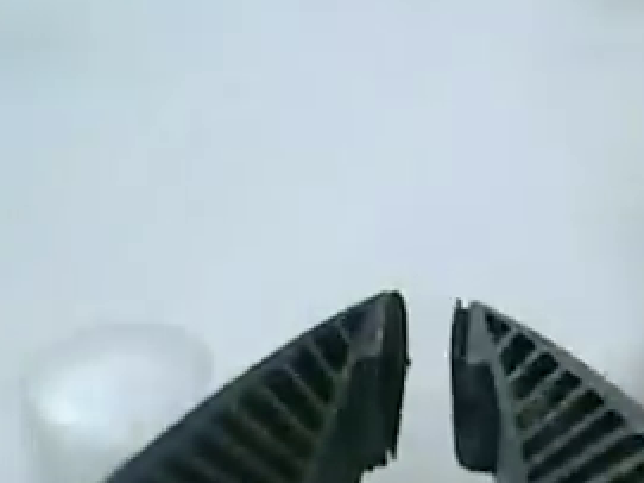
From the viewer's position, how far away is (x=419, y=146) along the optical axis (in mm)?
473

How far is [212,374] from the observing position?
419 mm

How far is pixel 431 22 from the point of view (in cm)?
53.8

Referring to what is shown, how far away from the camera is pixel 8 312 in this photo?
19.43 inches

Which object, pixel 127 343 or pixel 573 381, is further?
pixel 127 343

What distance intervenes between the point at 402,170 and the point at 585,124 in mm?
82

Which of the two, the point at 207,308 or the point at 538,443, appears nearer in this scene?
the point at 538,443

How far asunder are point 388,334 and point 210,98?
1.456 ft

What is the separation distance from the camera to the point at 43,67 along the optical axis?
0.651 meters

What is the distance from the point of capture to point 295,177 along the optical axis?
48.7 centimetres

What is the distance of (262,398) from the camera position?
0.114 meters

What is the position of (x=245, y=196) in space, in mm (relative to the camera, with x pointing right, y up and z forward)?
(-34, 20, 490)

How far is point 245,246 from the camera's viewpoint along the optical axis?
0.464 metres

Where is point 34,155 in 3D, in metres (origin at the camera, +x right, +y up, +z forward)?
(-0.147, 0.045, 0.580)

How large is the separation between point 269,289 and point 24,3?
37.1cm

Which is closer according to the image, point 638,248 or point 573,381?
point 573,381

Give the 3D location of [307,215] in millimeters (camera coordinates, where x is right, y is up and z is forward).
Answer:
(-6, 11, 464)

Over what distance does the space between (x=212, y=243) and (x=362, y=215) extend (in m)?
0.068

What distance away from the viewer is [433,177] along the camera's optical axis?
1.493 ft

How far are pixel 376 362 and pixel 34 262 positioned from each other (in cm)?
41.0

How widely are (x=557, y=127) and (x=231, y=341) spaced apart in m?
0.162
